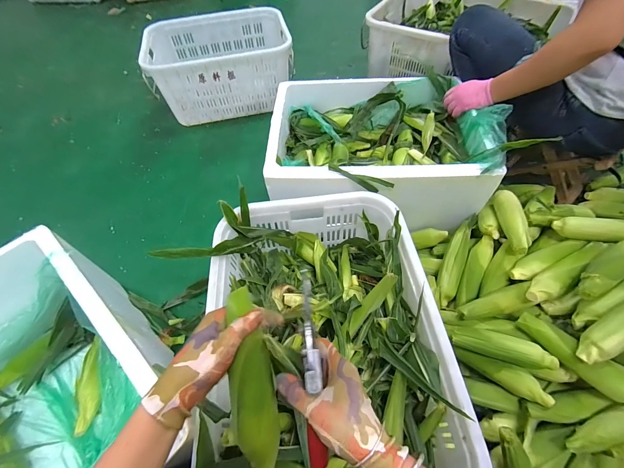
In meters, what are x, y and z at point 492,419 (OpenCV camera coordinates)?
(0.402, 0.414, 0.665)

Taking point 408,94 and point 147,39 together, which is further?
point 147,39

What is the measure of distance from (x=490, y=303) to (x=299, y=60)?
7.435 feet

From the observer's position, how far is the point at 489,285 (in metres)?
0.728

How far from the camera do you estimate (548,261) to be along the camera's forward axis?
676 millimetres

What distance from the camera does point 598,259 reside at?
0.623 metres

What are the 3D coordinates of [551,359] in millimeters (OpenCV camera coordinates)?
(480, 252, 596)

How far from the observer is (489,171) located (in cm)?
71.1

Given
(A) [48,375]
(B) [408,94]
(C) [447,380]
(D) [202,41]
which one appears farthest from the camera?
(D) [202,41]

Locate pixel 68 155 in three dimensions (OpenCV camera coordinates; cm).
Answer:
(-110.4, -35.7, 135.3)

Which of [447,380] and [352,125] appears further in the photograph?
[352,125]

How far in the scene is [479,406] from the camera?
2.212 feet

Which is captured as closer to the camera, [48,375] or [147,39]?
[48,375]

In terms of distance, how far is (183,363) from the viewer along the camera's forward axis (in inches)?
12.13

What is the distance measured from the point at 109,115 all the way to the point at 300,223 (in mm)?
1396

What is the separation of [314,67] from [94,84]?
146.4 cm

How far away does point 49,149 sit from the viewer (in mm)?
1380

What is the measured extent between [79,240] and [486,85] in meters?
1.378

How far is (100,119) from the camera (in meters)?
1.523

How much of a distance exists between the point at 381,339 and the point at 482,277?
0.364m

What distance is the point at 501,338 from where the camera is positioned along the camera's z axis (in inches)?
24.79

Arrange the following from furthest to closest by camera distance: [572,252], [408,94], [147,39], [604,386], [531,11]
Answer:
[147,39] → [531,11] → [408,94] → [572,252] → [604,386]

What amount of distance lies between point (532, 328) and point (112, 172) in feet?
4.995
